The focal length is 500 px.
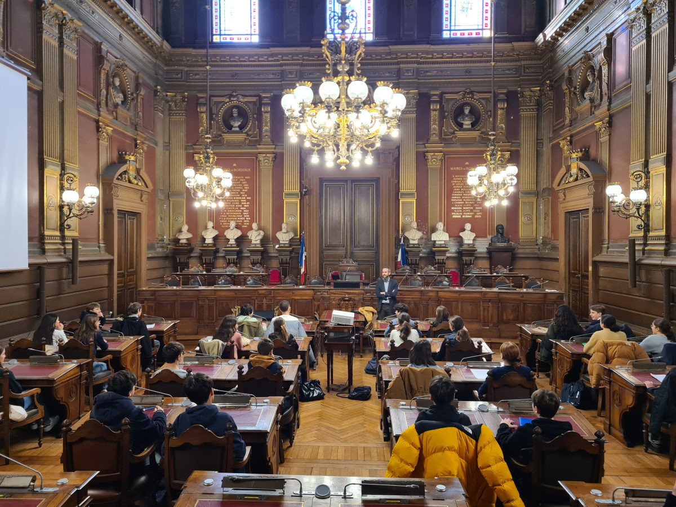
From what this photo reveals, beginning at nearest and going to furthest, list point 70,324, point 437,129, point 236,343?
point 236,343 → point 70,324 → point 437,129

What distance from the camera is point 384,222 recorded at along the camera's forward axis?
539 inches

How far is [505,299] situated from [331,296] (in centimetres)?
343

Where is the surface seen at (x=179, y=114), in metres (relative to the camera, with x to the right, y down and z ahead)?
(-4.34, -3.82, 13.65)

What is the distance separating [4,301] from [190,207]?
702cm

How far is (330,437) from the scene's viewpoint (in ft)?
17.2

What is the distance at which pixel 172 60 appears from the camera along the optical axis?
13.4m

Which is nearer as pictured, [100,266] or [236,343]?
[236,343]

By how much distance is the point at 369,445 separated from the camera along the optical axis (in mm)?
5055

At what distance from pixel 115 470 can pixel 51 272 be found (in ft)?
20.0

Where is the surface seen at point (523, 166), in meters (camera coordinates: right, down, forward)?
(4.93, -2.31, 13.23)

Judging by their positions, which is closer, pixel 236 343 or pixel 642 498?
pixel 642 498

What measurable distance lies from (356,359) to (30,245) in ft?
18.2

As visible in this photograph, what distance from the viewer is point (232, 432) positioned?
2.95m

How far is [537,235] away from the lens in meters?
13.1

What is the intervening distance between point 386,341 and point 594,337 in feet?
8.00

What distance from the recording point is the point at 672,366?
5027 millimetres

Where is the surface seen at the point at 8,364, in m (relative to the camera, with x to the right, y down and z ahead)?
(-3.38, 1.14, 5.11)

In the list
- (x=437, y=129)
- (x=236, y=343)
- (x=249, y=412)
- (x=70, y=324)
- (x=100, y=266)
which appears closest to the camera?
(x=249, y=412)

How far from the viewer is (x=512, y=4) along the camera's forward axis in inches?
514

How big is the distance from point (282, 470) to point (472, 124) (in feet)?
37.5

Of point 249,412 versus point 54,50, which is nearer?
point 249,412

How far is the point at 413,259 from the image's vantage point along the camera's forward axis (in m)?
13.2
